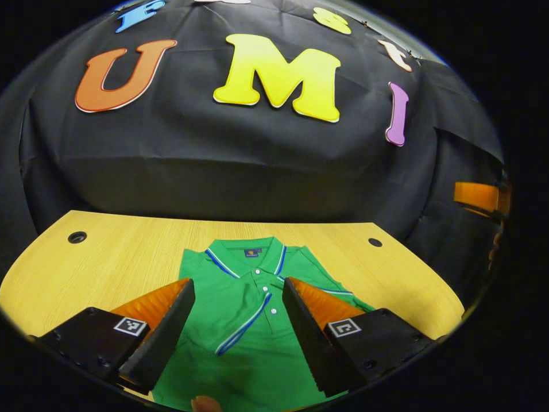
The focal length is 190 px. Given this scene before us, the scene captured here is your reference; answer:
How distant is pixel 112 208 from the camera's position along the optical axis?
0.370 m

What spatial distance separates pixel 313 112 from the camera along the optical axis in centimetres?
45.0

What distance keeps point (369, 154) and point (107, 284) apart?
31.24 inches

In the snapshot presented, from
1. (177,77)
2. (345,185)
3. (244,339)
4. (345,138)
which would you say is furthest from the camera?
(345,185)

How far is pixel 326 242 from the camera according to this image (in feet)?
1.531

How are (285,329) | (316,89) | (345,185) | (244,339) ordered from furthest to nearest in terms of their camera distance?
(345,185) > (316,89) > (285,329) > (244,339)

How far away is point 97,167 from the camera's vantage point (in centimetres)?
30.1

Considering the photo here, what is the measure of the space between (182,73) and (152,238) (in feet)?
1.598

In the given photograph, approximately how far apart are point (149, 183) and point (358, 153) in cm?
62.6

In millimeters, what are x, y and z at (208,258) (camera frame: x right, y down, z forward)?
(-121, 112, 314)

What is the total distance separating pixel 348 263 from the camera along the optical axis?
386mm

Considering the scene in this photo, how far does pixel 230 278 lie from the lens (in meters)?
0.279

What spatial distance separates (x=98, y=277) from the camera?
176 millimetres

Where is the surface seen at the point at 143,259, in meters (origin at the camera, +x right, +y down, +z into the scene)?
(-0.239, 0.115, 0.265)

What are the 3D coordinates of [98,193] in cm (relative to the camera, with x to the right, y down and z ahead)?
(-48.3, -4.4, 33.4)

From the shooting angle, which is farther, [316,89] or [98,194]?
[316,89]

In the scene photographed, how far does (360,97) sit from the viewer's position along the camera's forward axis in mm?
488

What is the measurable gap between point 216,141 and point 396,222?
883mm

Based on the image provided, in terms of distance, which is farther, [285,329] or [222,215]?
[222,215]

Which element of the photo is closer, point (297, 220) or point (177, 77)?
point (177, 77)

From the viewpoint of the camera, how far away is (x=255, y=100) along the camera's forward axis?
1.281 feet

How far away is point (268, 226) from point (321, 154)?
0.904 feet

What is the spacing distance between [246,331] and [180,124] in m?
0.478
